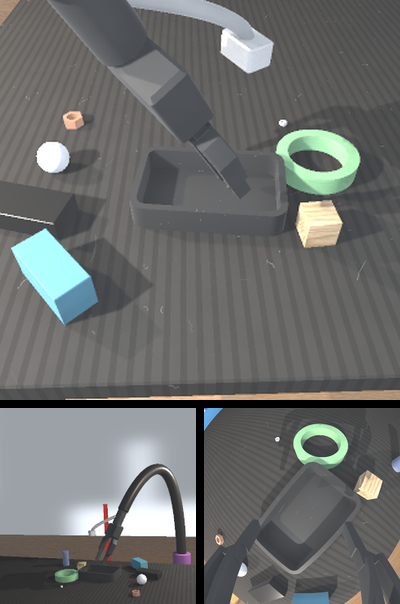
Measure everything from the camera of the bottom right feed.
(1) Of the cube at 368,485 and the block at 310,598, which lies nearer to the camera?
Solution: cube
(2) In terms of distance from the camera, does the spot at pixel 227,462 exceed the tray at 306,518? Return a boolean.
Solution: True
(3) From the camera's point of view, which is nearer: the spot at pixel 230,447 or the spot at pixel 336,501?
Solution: spot at pixel 336,501
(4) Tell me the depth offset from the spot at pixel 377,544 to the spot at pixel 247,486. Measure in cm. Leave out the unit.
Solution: 4.6
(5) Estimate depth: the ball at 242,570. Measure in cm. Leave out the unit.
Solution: 17.1
